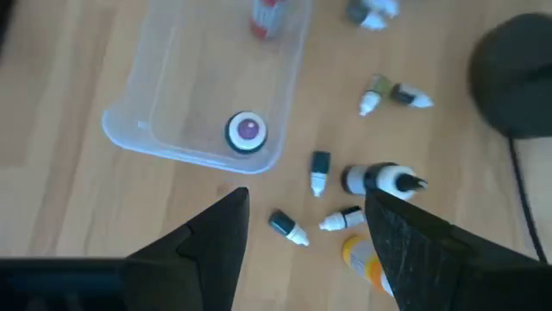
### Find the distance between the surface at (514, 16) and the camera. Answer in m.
The surface at (514, 16) has a depth from the camera of 0.362 m.

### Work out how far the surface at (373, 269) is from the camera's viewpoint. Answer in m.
The estimated depth of the surface at (373, 269) from the camera is 0.242 m.

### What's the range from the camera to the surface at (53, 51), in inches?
The surface at (53, 51) has a depth from the camera of 10.9 in.

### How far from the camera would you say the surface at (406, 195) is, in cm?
The surface at (406, 195) sits 22.4 cm from the camera.

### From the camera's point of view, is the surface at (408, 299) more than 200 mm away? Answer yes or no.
no

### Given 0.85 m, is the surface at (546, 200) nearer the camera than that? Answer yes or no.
yes

